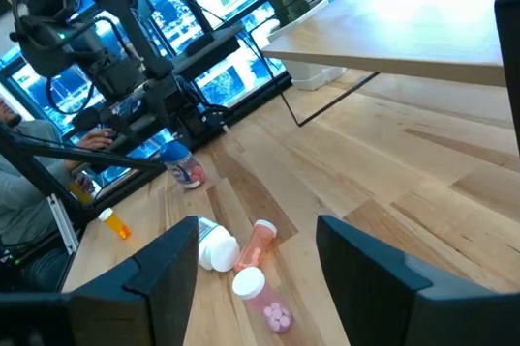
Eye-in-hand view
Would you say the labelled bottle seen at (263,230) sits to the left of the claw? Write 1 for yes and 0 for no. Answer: 0
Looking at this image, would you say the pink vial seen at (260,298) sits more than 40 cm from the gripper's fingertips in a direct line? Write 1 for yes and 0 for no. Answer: 0
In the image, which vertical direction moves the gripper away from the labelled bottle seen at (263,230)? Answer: Up.
